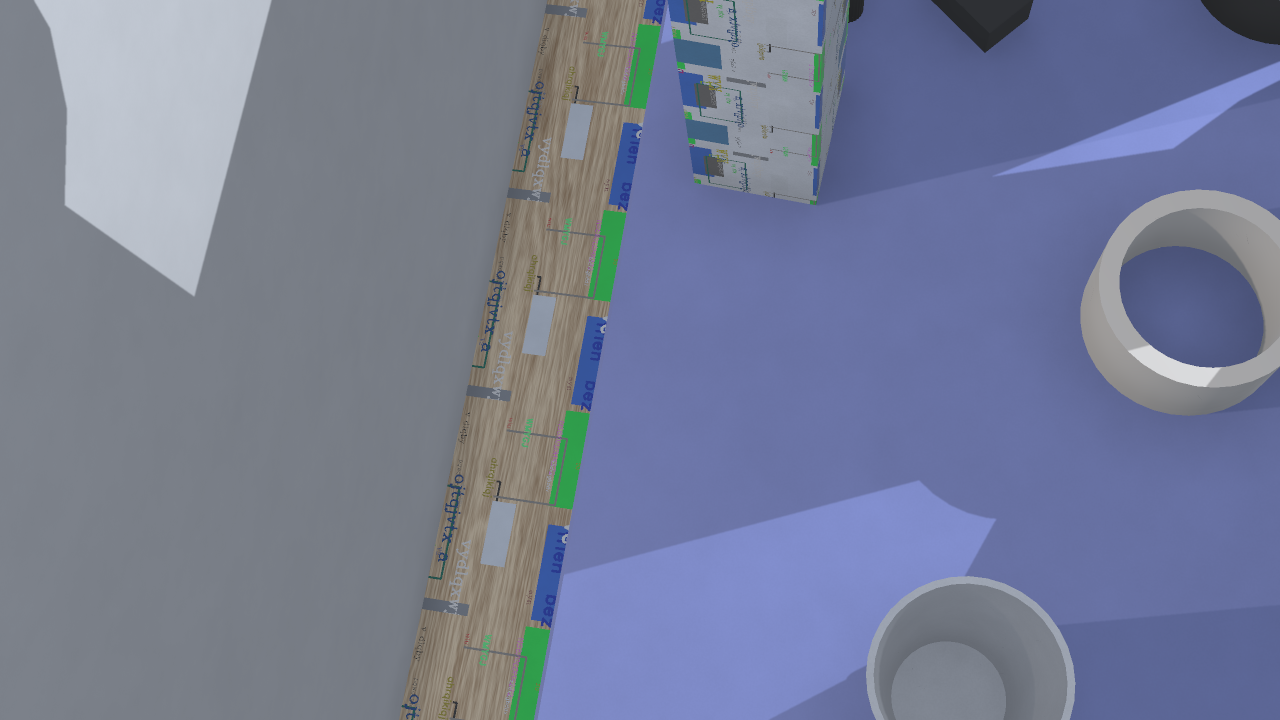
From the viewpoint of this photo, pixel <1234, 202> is 72 centimetres away.
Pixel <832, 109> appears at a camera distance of 76 centimetres.
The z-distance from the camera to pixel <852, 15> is 81 centimetres.
